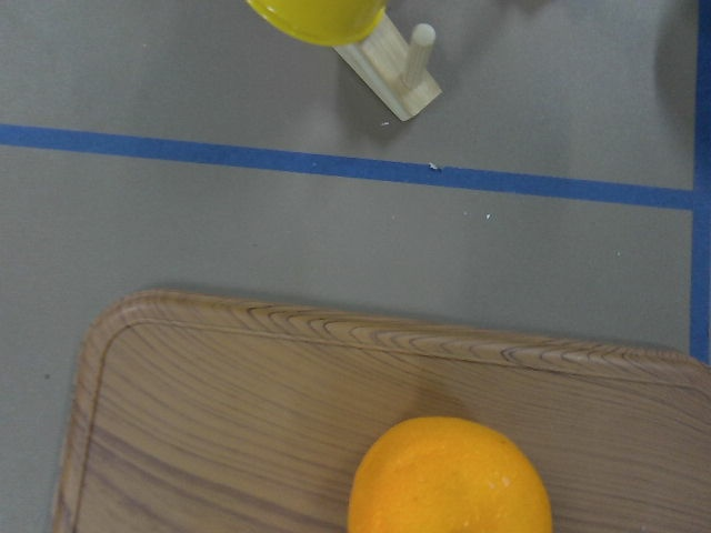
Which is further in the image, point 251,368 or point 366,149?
point 366,149

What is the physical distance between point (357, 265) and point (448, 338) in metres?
0.054

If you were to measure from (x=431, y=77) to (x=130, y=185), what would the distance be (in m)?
0.149

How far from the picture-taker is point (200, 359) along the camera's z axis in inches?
8.92

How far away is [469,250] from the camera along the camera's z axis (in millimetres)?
249

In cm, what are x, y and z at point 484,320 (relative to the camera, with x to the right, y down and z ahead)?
(6.2, 2.5, 24.7)

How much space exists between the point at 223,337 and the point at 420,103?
138mm

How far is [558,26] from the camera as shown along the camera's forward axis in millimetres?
259

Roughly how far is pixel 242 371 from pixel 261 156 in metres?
0.102

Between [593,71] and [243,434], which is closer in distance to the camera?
[243,434]

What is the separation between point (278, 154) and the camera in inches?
9.76

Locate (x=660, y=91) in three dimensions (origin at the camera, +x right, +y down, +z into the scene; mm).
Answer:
(154, -89, 259)

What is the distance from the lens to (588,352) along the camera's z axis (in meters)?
0.237

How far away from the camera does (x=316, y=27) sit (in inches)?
7.47

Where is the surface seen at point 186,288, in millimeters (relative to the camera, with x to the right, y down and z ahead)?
(-79, 9, 242)

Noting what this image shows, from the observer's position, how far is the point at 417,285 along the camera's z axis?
24.7 centimetres

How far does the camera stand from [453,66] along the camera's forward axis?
255 mm

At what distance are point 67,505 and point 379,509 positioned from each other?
0.463 feet

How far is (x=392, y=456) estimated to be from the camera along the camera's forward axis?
0.186 meters

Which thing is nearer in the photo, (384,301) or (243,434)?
(243,434)

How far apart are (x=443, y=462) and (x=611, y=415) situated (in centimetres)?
10.0
